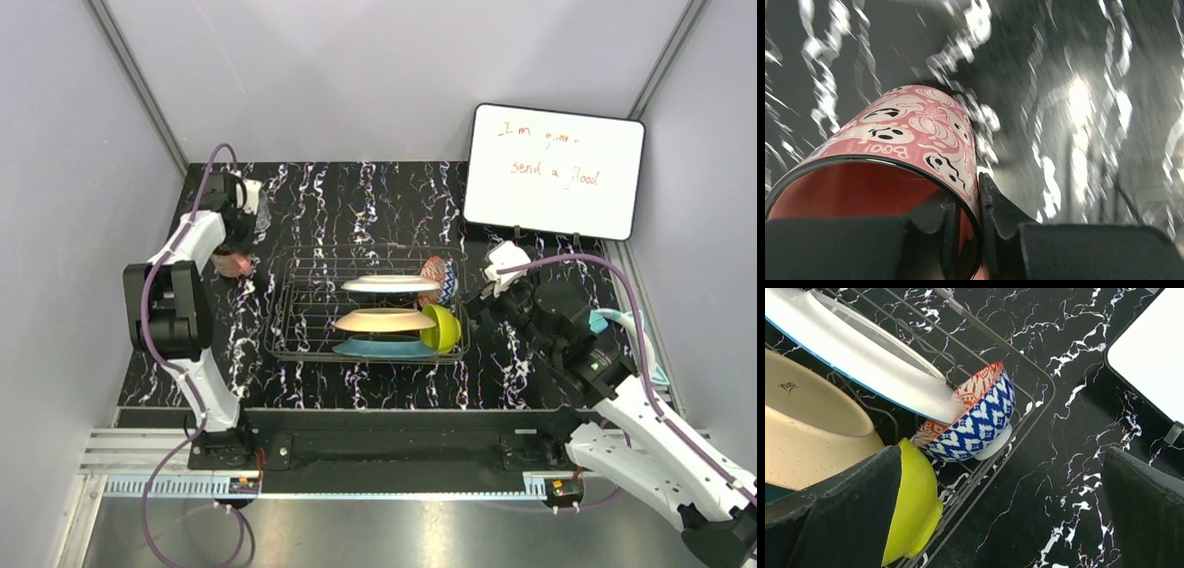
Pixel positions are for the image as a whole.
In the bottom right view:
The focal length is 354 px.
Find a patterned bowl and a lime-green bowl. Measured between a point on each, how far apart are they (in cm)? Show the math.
Patterned bowl: at (976, 419), depth ≈ 29.0 cm
Lime-green bowl: at (914, 501), depth ≈ 26.1 cm
Offset in the image plane ≈ 7.5 cm
Depth offset = 29.0 − 26.1 = 2.9 cm
Distance = √(offset in the image plane² + depth offset²) = √(7.5² + 2.9²) = 8.0 cm
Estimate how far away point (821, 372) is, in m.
0.412
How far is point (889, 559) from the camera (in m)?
0.259
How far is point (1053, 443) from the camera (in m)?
0.440
